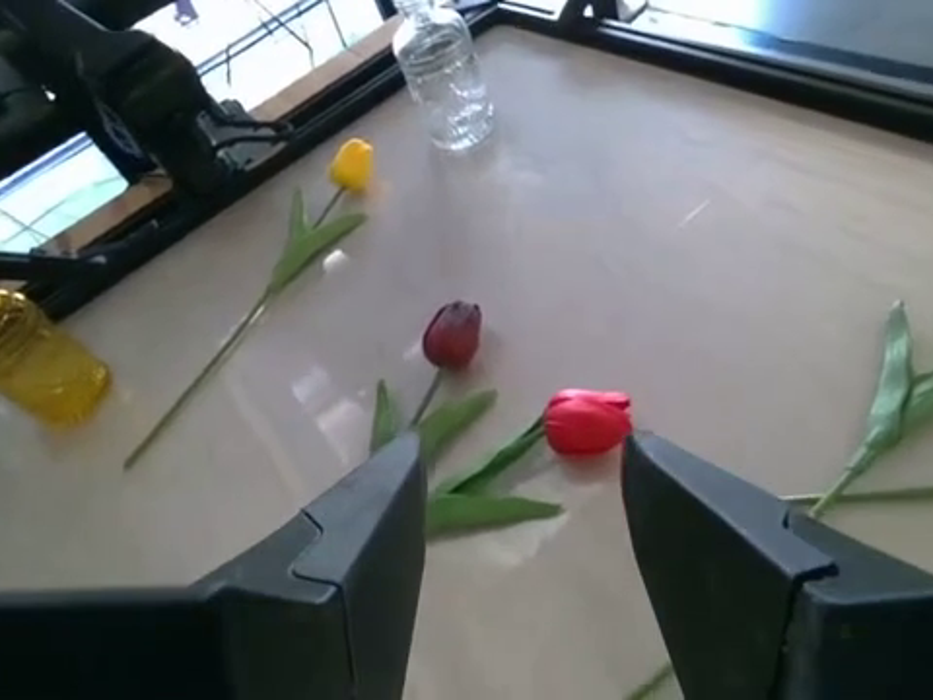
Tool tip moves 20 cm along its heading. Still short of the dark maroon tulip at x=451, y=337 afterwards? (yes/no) yes
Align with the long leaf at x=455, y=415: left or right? left
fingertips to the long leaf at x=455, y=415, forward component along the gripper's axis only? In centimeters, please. about 24.3 cm
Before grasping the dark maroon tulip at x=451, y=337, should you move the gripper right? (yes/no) no
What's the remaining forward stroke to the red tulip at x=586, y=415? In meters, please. about 0.193 m
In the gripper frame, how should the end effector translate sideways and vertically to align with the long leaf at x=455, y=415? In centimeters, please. 2.4 cm left, 11.3 cm down
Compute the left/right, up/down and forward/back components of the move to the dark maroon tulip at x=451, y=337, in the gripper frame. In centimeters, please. 2.7 cm left, 7.2 cm down, 26.6 cm forward
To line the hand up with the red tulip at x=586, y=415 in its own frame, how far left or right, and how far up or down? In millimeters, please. 44 mm right, 88 mm down
